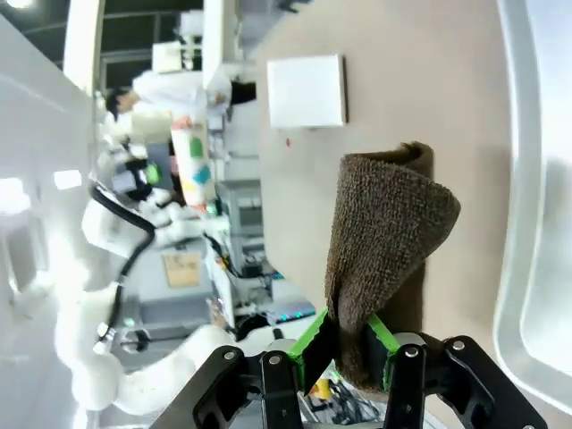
The cloth located at (390, 222) appears at a camera distance of 9.8 cm.
Point (289, 238) appears at a camera distance of 74.8 cm.
Point (424, 210) appears at a camera distance of 9.2 cm.
Point (498, 278) appears at a camera distance of 24.4 cm.
Point (471, 257) appears at a camera distance of 27.4 cm.
Point (91, 76) appears at a camera distance of 373.6 cm.
Point (344, 41) is at a depth of 42.6 cm.
Point (316, 122) is at a depth of 46.1 cm.
